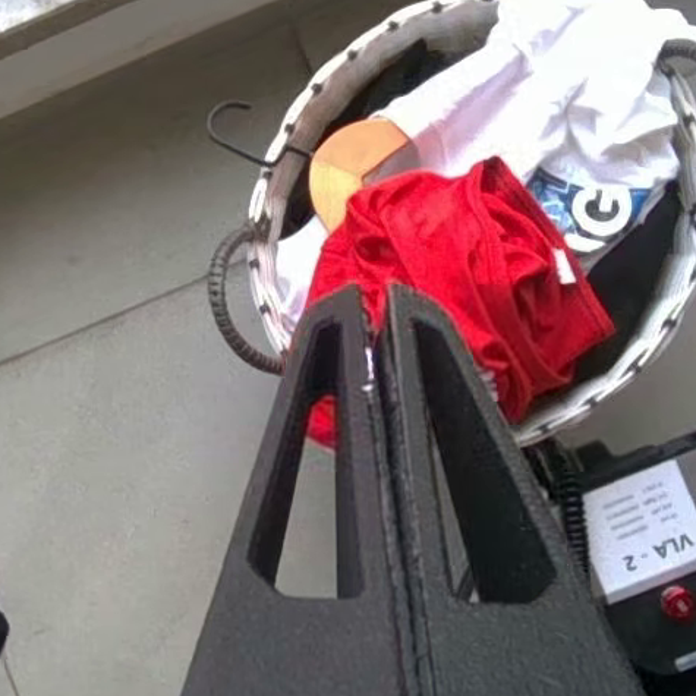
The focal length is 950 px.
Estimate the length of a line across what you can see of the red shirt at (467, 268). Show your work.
Real span: about 22.8 cm
Edges: (349, 201), (596, 343)
Span in pixels = sqrt((596 - 349)^2 + (343 - 201)^2) = 285 px
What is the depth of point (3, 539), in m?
1.21
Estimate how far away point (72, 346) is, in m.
1.19
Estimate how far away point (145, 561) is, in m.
1.19
